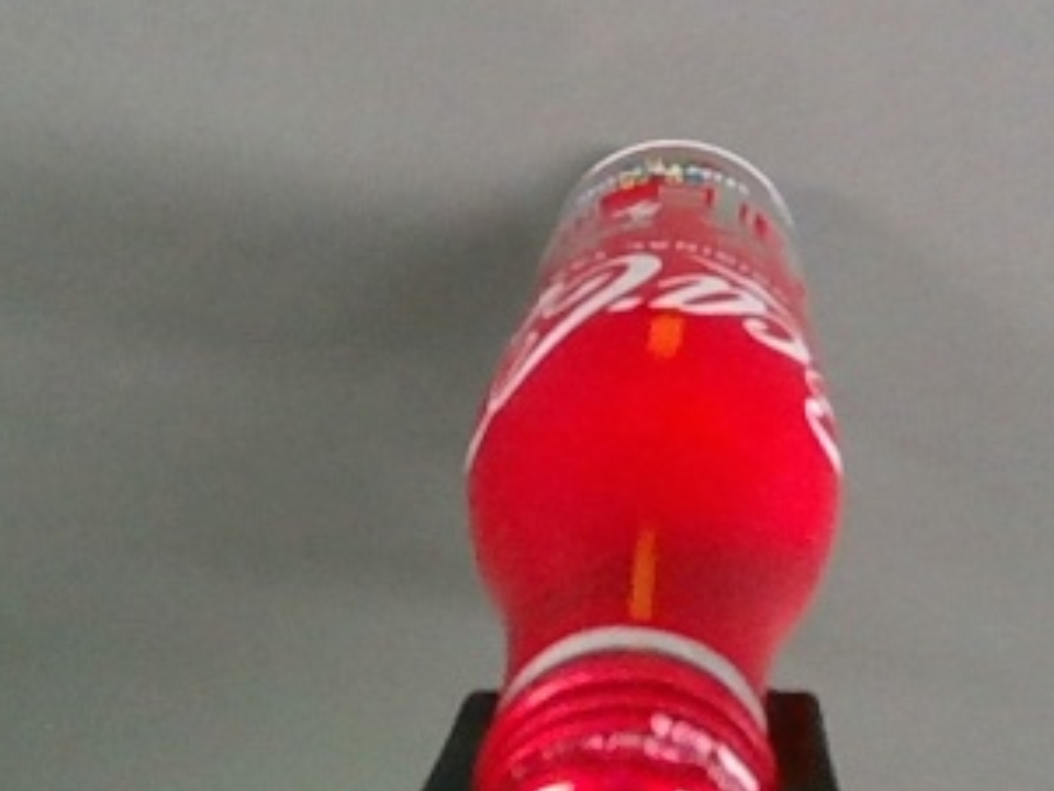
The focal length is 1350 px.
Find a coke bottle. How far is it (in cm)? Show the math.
Position in the image: (649, 460)
Endpoints: (483, 574), (816, 577)
Size in the image = √((816 - 483)² + (577 - 574)²) = 333 px
Physical size ≈ 4.0 cm
Depth = focal length × physical size / size in the image = 1350 × 4.0 / 333 = 16.2 cm
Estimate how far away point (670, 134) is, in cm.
31.7
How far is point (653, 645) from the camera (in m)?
0.129
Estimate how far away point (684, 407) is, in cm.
16.5
